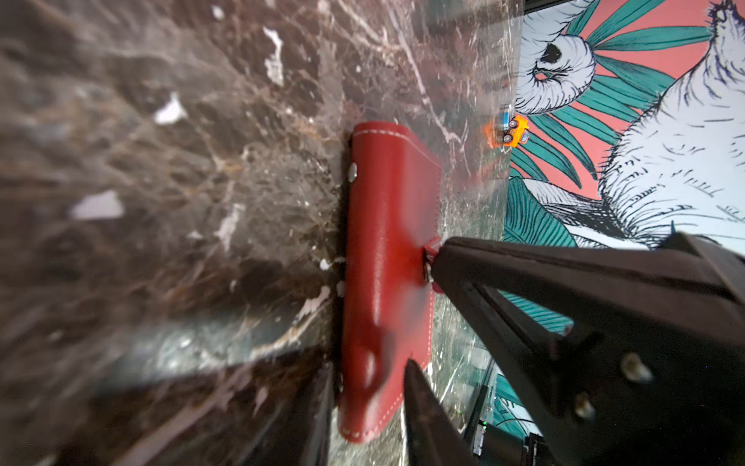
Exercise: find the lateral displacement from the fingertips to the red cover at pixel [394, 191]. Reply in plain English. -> With respect to the gripper tips, the lateral displacement of the red cover at pixel [394, 191] is 1.0 centimetres to the right.
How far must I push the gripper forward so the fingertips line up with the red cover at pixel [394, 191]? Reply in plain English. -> Projected onto the approach axis, the distance from the fingertips to the red cover at pixel [394, 191] comes to 2.7 centimetres.
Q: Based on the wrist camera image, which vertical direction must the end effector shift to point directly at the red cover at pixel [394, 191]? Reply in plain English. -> From the wrist cam's viewpoint, getting the tool on the red cover at pixel [394, 191] means going up.
